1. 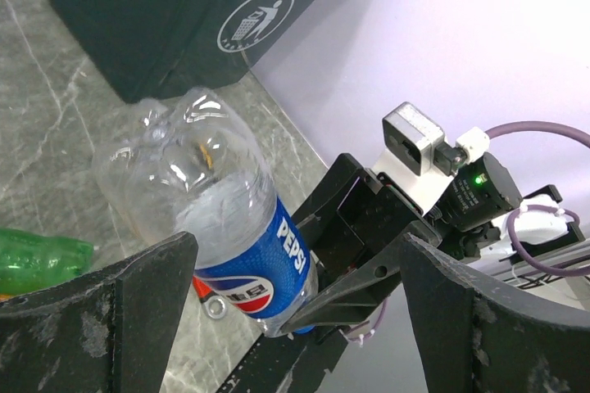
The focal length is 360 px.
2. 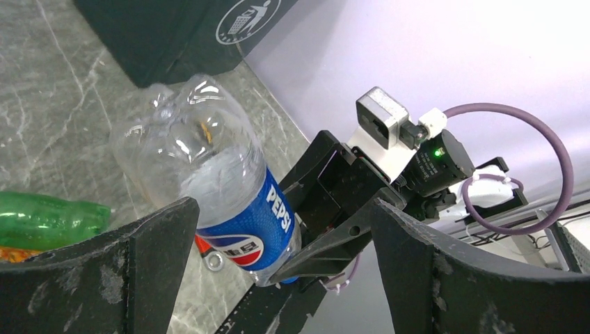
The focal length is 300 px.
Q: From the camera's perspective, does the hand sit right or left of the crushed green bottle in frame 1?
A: right
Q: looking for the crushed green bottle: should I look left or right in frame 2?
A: left
